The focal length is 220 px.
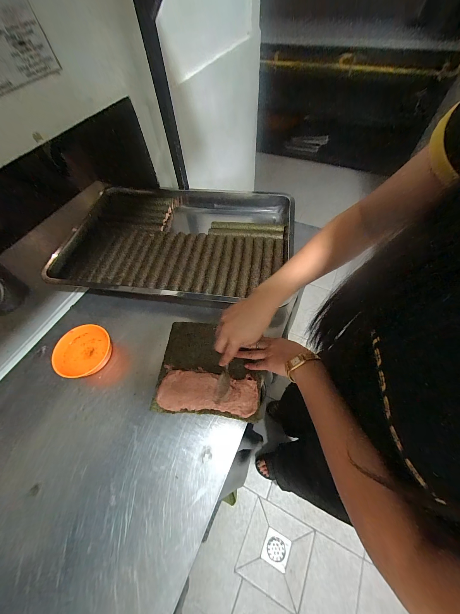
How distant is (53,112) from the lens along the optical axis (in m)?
0.418

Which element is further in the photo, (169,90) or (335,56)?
(335,56)

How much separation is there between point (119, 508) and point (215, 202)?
724 millimetres

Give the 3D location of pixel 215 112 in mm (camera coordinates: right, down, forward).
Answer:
(-64, -856, 993)

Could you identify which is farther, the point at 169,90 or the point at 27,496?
the point at 169,90

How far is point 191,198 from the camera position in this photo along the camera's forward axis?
70.2 centimetres

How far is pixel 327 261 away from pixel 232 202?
1.416 feet

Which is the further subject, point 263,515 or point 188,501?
point 263,515

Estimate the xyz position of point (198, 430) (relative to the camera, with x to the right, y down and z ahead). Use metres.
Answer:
(-0.055, 0.216, 0.395)

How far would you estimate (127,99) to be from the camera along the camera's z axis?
53.6cm

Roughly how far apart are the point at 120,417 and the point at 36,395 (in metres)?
0.179

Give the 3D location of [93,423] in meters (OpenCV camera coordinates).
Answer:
(-0.247, 0.211, 0.407)

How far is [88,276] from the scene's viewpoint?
1.838ft

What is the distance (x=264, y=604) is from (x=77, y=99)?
158.4 cm

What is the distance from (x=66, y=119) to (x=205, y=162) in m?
0.979

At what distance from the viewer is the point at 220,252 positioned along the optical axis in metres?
0.573

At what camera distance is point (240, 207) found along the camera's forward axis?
2.251ft

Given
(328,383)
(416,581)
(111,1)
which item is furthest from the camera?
(111,1)

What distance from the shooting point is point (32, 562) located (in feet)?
1.045

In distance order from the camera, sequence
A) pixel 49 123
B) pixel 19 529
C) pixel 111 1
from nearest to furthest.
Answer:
pixel 19 529 < pixel 49 123 < pixel 111 1

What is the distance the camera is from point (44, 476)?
0.369m

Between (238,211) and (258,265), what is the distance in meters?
0.254

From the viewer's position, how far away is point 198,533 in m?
0.325
